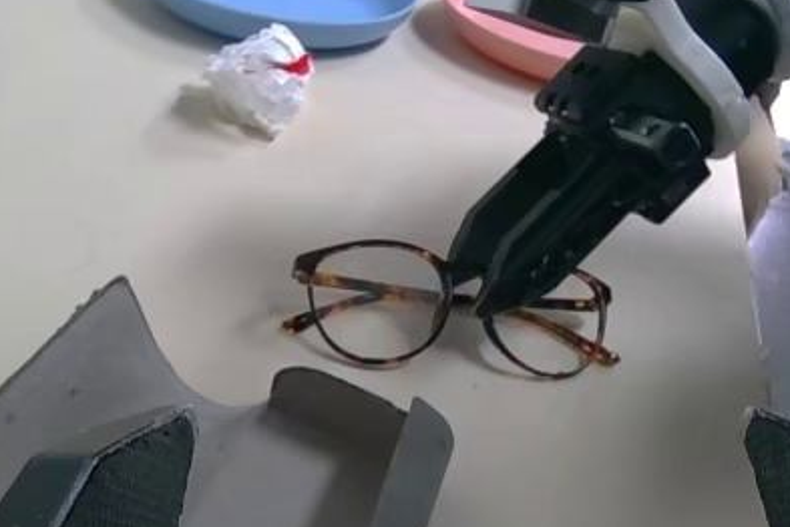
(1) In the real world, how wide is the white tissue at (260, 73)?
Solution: Roughly 5.3 cm.
